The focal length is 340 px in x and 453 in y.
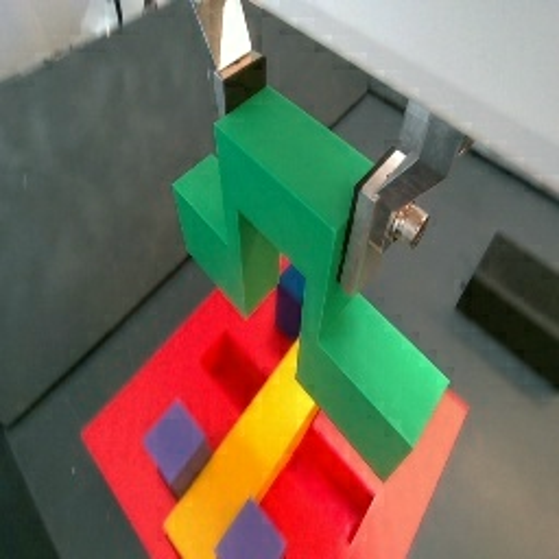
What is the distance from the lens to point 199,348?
1.030ft

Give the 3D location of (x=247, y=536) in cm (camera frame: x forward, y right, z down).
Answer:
(19.6, -1.4, 11.0)

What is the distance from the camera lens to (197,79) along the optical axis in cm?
43.0

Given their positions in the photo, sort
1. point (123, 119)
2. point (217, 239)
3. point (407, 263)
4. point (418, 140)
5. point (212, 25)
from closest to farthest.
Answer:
1. point (418, 140)
2. point (212, 25)
3. point (217, 239)
4. point (123, 119)
5. point (407, 263)

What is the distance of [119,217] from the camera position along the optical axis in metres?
0.382

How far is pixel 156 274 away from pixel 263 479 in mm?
242

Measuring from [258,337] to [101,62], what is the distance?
281 millimetres

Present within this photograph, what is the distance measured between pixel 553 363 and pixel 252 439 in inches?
12.50

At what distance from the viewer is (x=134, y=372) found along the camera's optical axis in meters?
0.362

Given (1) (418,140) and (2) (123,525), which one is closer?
(1) (418,140)

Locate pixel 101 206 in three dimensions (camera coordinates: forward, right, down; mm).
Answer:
(371, -187, -62)

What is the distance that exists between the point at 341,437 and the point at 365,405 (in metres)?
0.136

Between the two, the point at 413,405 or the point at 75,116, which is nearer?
the point at 413,405

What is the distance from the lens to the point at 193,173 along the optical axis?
21.5 centimetres

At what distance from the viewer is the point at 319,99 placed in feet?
1.779

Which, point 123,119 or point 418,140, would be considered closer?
point 418,140

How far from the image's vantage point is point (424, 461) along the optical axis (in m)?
0.269

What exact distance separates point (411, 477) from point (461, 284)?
8.91 inches

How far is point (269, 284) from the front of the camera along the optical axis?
21.8 centimetres

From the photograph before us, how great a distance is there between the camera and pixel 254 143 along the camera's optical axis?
13.7cm

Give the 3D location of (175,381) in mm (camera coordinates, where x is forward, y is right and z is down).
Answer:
(299, -85, 65)

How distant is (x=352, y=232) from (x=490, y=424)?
0.313 m

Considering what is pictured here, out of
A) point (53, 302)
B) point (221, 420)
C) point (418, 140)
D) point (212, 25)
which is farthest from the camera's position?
point (53, 302)
